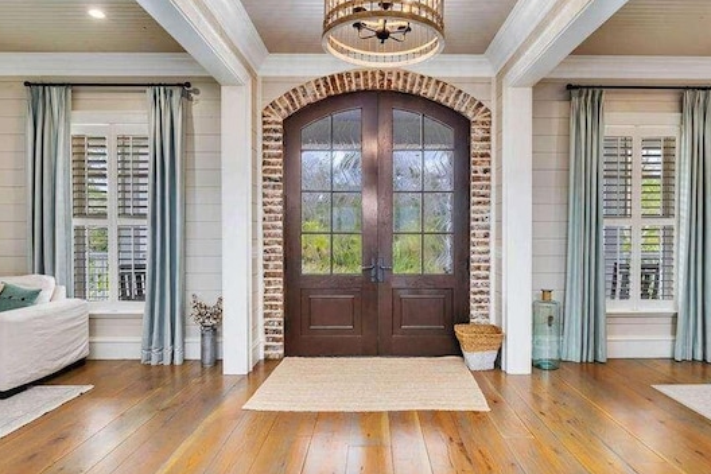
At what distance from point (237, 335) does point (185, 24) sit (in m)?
2.56

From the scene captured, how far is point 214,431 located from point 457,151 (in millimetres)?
3360

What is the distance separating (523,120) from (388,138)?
4.32ft

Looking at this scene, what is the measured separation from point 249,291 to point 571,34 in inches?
131

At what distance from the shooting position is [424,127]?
15.3ft

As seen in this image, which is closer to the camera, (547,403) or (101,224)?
(547,403)

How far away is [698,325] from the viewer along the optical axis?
434 centimetres

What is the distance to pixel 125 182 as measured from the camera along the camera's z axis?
473 centimetres

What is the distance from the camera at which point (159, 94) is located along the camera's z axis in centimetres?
449

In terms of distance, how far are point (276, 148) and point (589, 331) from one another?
361cm

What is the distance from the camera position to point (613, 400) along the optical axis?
3.35m

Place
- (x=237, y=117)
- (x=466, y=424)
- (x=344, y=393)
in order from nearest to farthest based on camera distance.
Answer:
(x=466, y=424) → (x=344, y=393) → (x=237, y=117)

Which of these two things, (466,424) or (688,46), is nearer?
(466,424)

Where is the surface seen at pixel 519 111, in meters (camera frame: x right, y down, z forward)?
(1.50, -1.15, 4.08)

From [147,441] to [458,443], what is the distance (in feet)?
6.23

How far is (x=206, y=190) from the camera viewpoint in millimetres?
4647

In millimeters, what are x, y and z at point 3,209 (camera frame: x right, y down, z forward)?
(-3542, -275, 4730)

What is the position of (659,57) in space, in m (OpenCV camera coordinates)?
(3.01, -1.78, 4.38)

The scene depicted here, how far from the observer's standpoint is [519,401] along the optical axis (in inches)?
132

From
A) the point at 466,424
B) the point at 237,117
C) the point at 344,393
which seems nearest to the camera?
the point at 466,424

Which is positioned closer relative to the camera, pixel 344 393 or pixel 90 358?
pixel 344 393

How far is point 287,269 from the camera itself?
15.5 feet

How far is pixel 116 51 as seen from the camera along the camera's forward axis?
4525 millimetres
